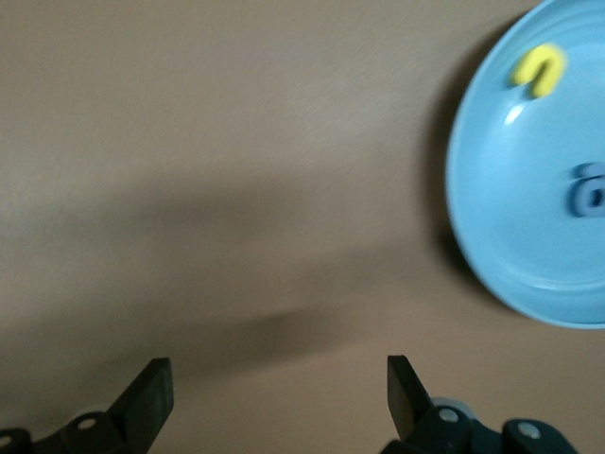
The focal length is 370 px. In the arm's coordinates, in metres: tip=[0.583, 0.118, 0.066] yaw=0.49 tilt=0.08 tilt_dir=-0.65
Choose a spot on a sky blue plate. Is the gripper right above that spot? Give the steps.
Sky blue plate: at (526, 207)
Spot straight below the gripper: (282, 301)
Offset right in the picture: about 0.154 m
Offset up in the picture: about 0.059 m
Picture right, in the arm's axes = (cos(yaw), sin(yaw)) = (cos(0.49), sin(0.49)) = (0.882, 0.471)
Picture up, in the arm's axes = (-sin(yaw), cos(yaw)) = (-0.471, 0.882)
Move = offset right * picture right + offset up * picture up = 0.154 * (0.882, 0.471) + 0.059 * (-0.471, 0.882) = (0.108, 0.125) m
Target = tip + move = (0.583, 0.118) + (0.108, 0.125) = (0.691, 0.243) m
Distance to move = sqrt(0.108^2 + 0.125^2) = 0.165 m
Lined up (within 0.02 m)? 0.165 >= 0.02, so no
